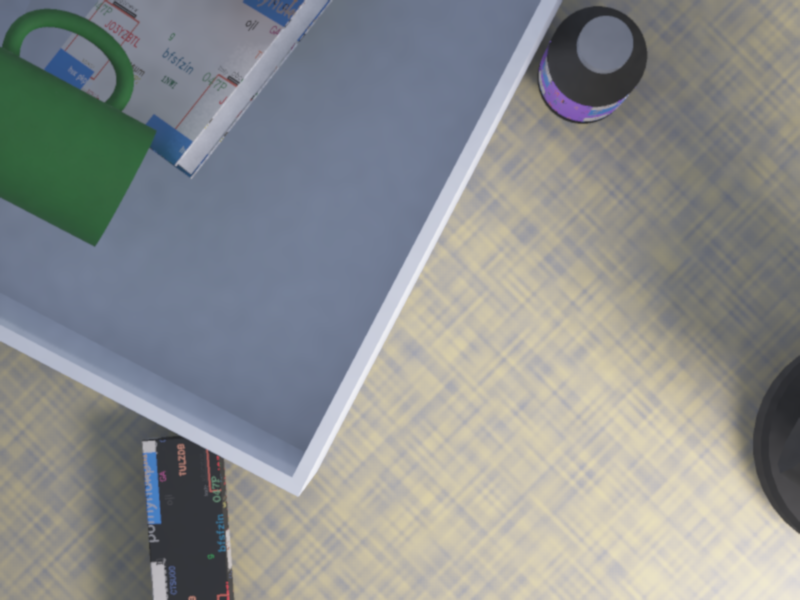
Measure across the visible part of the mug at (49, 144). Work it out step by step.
Physical size ≈ 10.6 cm
Opposite edges: (19, 206), (106, 32)
Size in the image = √((106 - 19)² + (206 - 32)²) = 195 px
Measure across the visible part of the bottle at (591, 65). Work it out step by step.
Physical size ≈ 5.4 cm
Opposite edges: (549, 44), (634, 86)
Size in the image = √((634 - 549)² + (86 - 44)²) = 95 px
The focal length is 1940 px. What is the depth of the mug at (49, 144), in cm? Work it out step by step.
Distance = focal length × physical size / size in the image = 1940 × 10.6 / 195 = 105.5 cm
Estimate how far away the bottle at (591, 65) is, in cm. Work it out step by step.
Distance = focal length × physical size / size in the image = 1940 × 5.4 / 95 = 110.3 cm
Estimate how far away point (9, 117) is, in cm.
99.5
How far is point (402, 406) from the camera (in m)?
1.203
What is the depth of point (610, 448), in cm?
120.2
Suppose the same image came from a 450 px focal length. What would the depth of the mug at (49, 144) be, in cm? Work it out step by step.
Distance = focal length × physical size / size in the image = 450 × 10.6 / 195 = 24.5 cm
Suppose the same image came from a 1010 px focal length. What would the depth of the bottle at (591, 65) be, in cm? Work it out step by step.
Distance = focal length × physical size / size in the image = 1010 × 5.4 / 95 = 57.4 cm
